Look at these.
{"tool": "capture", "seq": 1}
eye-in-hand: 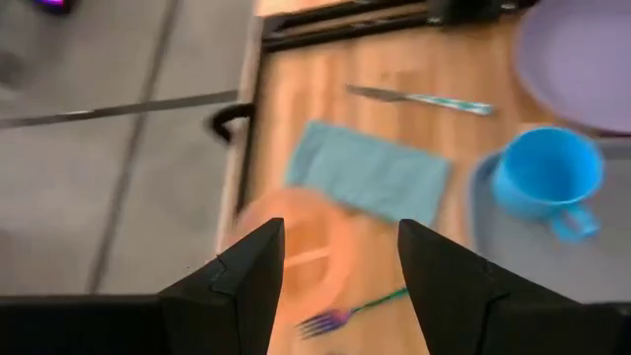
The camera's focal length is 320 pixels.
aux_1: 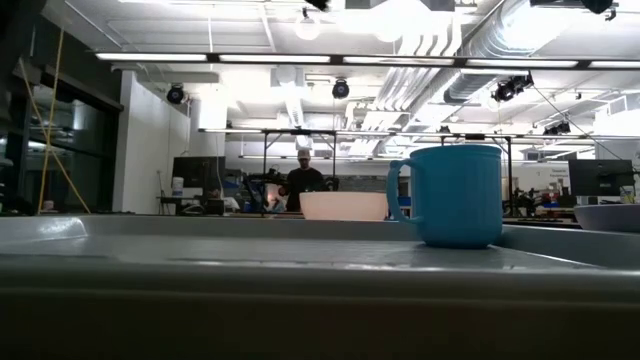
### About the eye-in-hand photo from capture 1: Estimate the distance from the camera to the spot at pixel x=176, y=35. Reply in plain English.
Measured from the camera, the spot at pixel x=176, y=35 is 214.3 centimeters away.

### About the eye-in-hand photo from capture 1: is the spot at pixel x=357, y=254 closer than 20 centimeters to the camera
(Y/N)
N

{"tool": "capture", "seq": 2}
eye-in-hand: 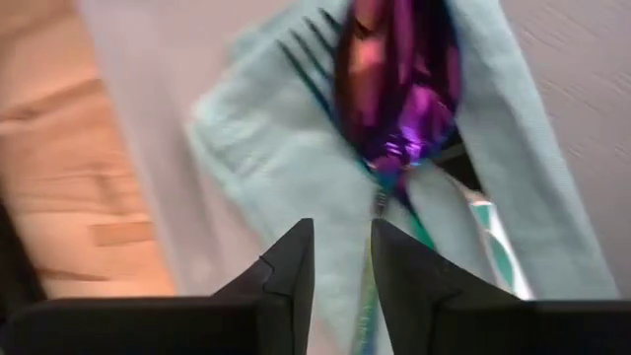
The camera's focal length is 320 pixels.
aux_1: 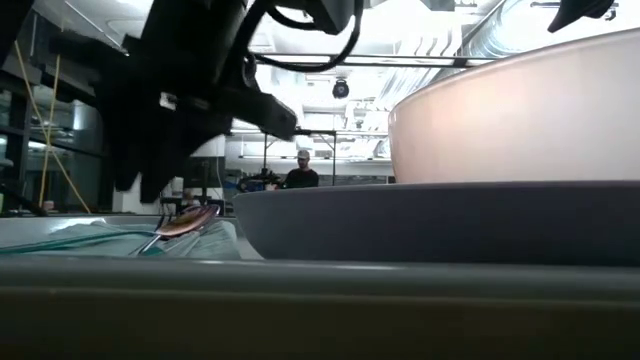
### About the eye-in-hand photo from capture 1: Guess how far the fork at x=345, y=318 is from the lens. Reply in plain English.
The distance between the lens and the fork at x=345, y=318 is 42.4 centimeters.

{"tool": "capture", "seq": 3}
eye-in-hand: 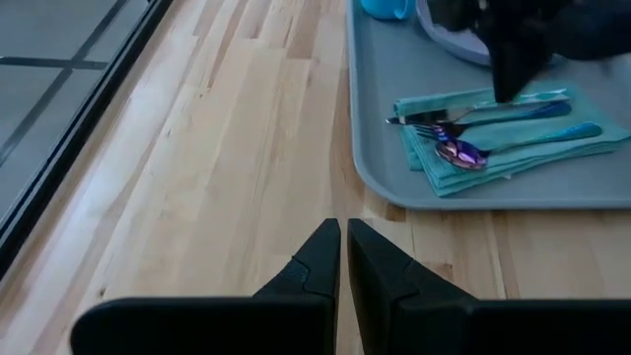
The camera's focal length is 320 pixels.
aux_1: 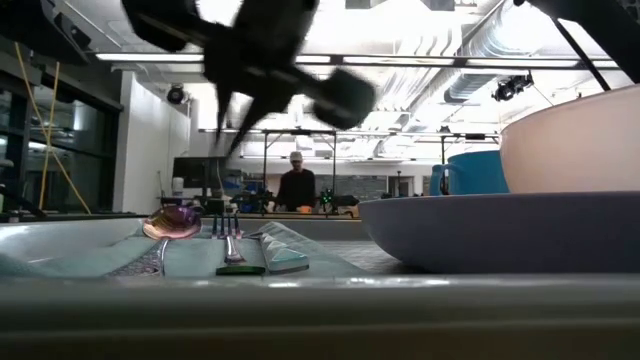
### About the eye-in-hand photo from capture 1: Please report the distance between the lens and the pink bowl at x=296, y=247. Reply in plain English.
The pink bowl at x=296, y=247 appears at a camera distance of 47.9 centimeters.

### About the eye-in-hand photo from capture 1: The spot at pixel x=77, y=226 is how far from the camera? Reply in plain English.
The estimated depth of the spot at pixel x=77, y=226 from the camera is 182.7 centimeters.

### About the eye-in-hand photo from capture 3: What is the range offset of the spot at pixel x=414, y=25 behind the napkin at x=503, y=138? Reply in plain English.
The front-to-back separation from the napkin at x=503, y=138 back to the spot at pixel x=414, y=25 is 12.5 centimeters.

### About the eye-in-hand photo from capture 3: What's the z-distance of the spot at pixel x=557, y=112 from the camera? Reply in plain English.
Relative to the camera, the spot at pixel x=557, y=112 sits at a depth of 38.1 centimeters.

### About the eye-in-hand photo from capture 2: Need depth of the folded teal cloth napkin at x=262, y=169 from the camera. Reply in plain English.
The folded teal cloth napkin at x=262, y=169 is at a depth of 14.5 centimeters.

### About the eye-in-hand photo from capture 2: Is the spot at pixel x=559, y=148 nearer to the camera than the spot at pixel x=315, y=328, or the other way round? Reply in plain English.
The spot at pixel x=315, y=328 and the spot at pixel x=559, y=148 differ in depth, and the closer of them is the spot at pixel x=559, y=148.

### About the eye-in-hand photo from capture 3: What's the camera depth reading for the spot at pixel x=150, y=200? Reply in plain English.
The distance from the camera to the spot at pixel x=150, y=200 is 36.1 centimeters.

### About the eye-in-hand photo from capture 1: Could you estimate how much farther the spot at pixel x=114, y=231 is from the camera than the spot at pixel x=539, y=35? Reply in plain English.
Depth-wise, the spot at pixel x=114, y=231 exceeds the spot at pixel x=539, y=35 by 127.1 centimeters.

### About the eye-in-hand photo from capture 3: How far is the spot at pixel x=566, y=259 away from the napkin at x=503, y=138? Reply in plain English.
Between the spot at pixel x=566, y=259 and the napkin at x=503, y=138, the distance is 14.2 centimeters.

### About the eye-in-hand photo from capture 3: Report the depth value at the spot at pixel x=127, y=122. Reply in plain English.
Along the camera's viewing axis, the spot at pixel x=127, y=122 is 42.5 centimeters out.

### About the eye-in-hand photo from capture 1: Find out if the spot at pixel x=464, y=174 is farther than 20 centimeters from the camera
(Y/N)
Y

